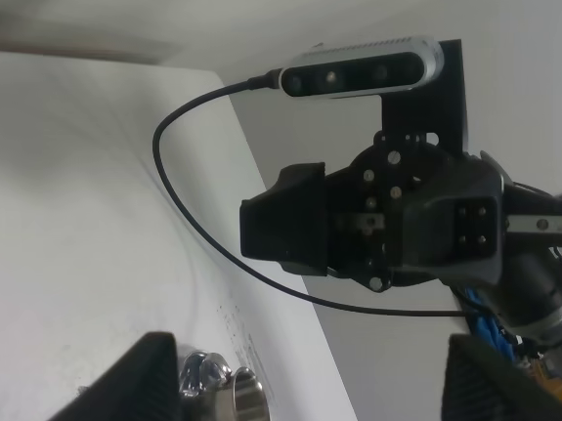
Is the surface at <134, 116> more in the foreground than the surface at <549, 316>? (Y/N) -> N.
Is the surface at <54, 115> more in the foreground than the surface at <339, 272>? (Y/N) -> N.
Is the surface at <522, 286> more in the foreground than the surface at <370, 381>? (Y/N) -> Y.
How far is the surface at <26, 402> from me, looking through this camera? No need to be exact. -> 29cm.
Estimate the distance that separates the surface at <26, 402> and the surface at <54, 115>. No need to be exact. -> 18cm.
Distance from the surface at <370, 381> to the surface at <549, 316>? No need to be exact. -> 54cm.
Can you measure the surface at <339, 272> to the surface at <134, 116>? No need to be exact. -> 27cm.
